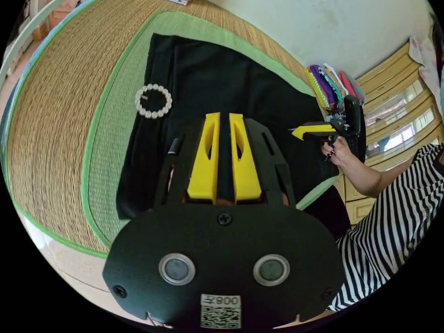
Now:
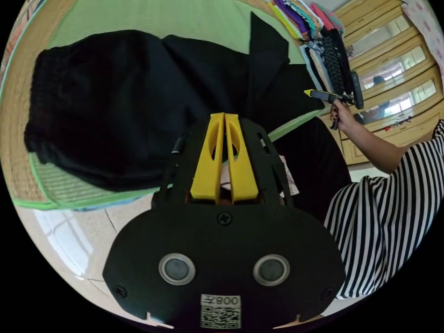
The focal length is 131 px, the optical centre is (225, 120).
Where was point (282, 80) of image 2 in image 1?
[313, 155]
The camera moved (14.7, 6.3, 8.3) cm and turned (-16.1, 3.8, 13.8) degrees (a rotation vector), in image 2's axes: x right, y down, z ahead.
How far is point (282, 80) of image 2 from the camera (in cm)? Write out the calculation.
In image 1: (313, 155)
Lens distortion: too large to triangulate
Estimated depth ≈ 42.6 cm
